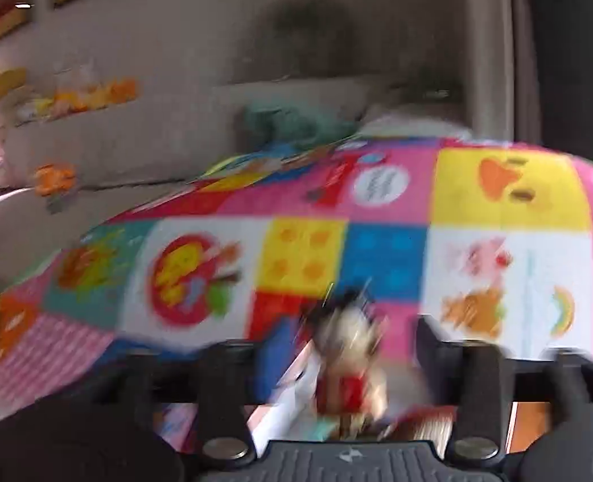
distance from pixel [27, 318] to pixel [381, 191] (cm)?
61.0 cm.
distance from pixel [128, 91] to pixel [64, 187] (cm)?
44.9 cm.
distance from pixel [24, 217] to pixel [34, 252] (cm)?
35.2 cm.
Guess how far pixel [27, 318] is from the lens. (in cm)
61.1 cm.
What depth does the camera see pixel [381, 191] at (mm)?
532 mm.
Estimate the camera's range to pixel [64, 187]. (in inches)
58.4 in.
